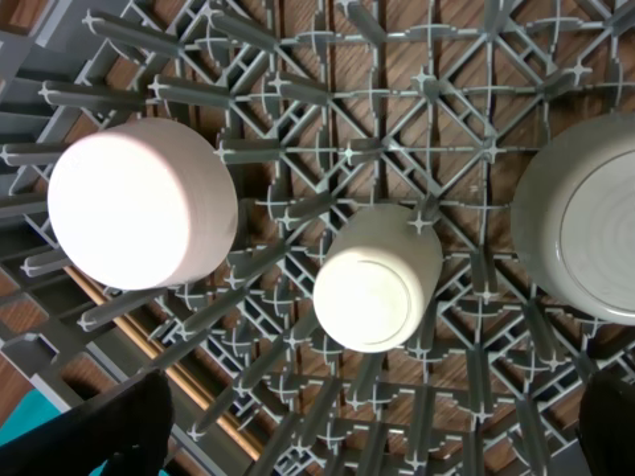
Planning a pinch grasp on the pink bowl: how wide is it? I need it in centimeters. Answer: Approximately 11.3 centimetres
How far is the dish rack located at column 484, row 79 located from the pink bowl located at column 140, row 205? I need it in centimeters. Answer: Approximately 23.0 centimetres
Find the distance between the pink bowl and the camera. I need it in centimeters. Answer: Approximately 25.5 centimetres
